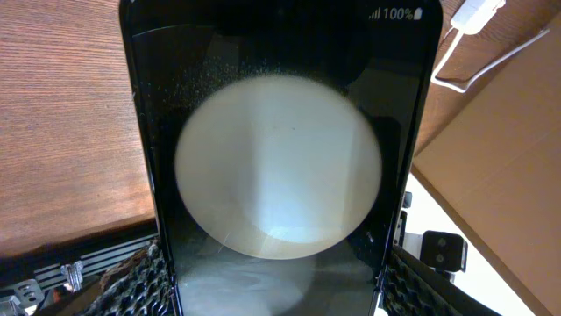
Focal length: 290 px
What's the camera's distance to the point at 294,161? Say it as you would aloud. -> Seven centimetres.
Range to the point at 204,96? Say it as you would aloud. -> Seven centimetres.
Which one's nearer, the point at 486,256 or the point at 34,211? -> The point at 34,211.
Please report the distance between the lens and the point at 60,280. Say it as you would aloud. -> Thirty-three centimetres.
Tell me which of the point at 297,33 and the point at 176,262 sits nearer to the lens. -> The point at 297,33.
